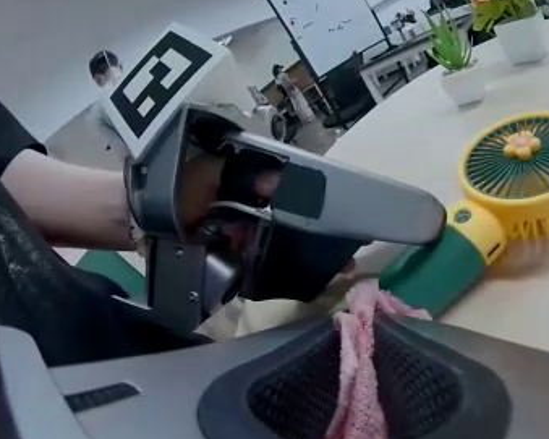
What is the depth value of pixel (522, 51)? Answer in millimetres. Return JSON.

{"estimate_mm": 178}

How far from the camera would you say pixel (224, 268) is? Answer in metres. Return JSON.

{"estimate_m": 0.129}

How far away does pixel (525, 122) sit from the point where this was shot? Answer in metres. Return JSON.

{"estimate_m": 0.087}

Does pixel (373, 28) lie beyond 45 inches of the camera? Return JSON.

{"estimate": true}

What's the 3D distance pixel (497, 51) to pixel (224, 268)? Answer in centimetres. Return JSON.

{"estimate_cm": 59.6}

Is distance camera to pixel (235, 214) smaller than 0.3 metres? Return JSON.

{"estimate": true}

